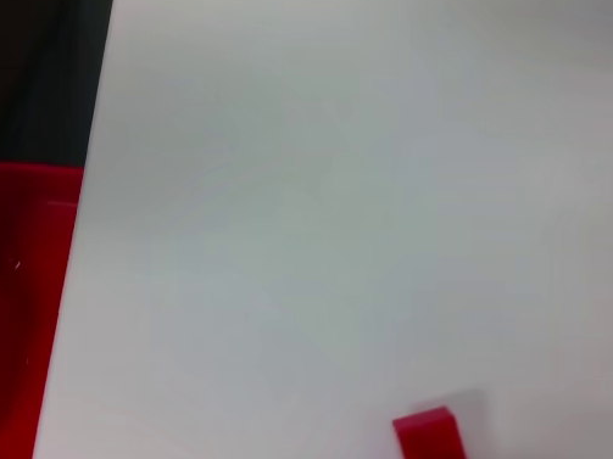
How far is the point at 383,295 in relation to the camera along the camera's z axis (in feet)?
0.711

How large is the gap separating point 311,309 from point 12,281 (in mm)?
631

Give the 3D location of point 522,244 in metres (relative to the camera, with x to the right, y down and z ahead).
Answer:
(0.063, 0.004, 0.219)

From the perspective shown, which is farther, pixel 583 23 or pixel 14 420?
pixel 14 420

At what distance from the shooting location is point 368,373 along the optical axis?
0.212 m

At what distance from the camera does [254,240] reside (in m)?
0.223

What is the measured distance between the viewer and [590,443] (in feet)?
0.671

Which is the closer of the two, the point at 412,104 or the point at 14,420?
the point at 412,104

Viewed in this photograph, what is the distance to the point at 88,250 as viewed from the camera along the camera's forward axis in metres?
0.226

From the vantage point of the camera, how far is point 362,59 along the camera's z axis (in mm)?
237

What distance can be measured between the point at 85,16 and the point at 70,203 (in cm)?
46.2

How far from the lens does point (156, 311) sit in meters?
0.220

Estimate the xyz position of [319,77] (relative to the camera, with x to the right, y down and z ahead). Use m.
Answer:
(0.004, -0.049, 0.236)

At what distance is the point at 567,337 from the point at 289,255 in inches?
3.24

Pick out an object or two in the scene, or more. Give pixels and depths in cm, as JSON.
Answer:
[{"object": "block", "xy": [436, 457], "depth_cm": 19.8}]

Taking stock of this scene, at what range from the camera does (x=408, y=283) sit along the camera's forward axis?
0.217m
